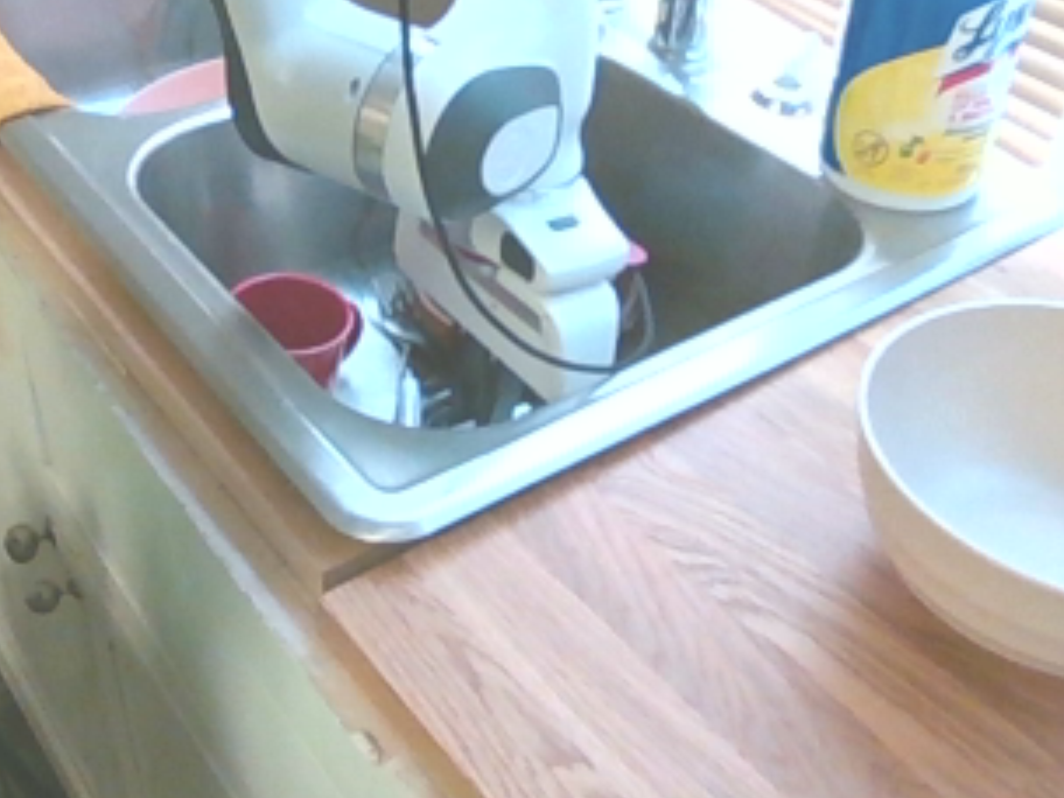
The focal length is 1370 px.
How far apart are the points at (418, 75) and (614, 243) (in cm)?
17.2
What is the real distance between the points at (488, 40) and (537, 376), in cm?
21.9
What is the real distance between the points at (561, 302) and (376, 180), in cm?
14.0
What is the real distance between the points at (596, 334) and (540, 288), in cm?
4.8
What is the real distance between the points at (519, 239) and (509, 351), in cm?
9.3
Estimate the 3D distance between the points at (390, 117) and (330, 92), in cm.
4.0
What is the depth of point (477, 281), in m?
0.870
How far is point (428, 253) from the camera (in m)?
0.918
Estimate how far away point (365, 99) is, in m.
0.715
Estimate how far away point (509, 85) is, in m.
0.706
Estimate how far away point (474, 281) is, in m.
0.874
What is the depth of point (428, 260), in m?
0.920
